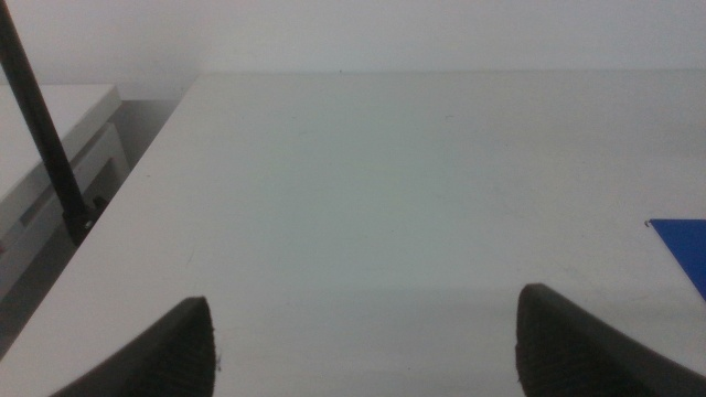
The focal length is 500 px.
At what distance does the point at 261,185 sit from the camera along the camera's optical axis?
0.415 m

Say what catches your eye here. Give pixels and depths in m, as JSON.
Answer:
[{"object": "black rod", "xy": [44, 132], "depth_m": 0.403}, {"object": "mat", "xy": [684, 248], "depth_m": 0.340}]

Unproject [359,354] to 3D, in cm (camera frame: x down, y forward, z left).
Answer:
(8.5, 27.4, -0.4)

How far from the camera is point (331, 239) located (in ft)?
1.165

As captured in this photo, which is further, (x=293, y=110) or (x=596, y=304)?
(x=293, y=110)

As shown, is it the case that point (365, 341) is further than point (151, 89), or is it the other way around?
point (151, 89)

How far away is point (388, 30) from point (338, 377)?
0.441m

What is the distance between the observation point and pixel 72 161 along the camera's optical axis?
0.516m

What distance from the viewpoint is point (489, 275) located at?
0.323m

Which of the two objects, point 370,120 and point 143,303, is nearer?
point 143,303

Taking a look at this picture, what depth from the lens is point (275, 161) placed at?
447mm

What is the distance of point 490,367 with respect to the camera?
0.870 feet

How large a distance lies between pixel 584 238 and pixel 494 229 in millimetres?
60

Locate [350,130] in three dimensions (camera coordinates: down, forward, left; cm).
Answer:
(-6.8, 49.6, 0.2)

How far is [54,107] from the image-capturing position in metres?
0.546

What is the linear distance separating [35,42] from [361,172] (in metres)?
0.463

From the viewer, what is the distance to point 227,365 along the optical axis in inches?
10.58

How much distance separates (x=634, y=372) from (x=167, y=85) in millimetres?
648
